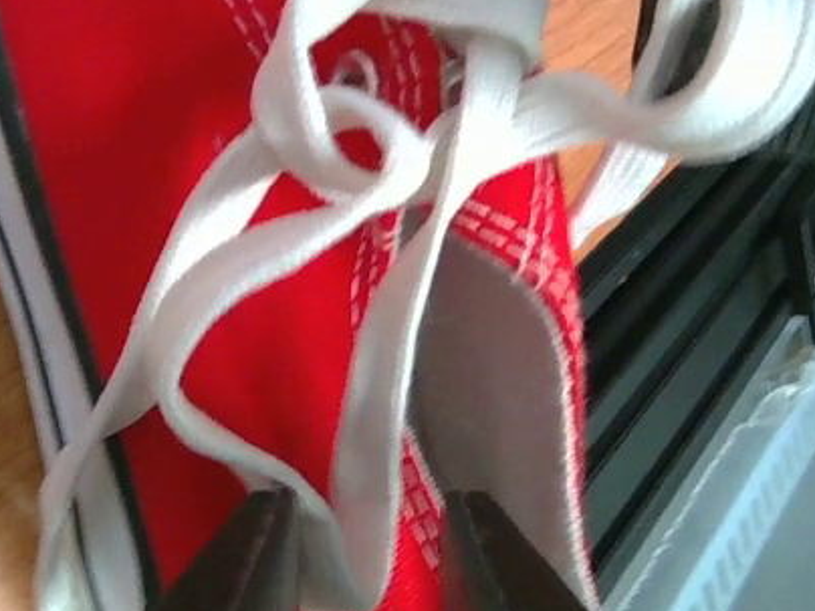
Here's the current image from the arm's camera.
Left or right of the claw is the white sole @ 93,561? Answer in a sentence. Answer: Pretty sure it's left.
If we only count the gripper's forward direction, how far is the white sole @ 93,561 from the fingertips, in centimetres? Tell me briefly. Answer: Around 1.0 centimeters forward.
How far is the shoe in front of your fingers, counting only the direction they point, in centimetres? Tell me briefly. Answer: About 3.6 centimeters.
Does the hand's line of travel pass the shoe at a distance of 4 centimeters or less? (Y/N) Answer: N.
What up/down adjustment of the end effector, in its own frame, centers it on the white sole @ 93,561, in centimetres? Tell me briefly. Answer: Roughly 1.5 centimeters down.
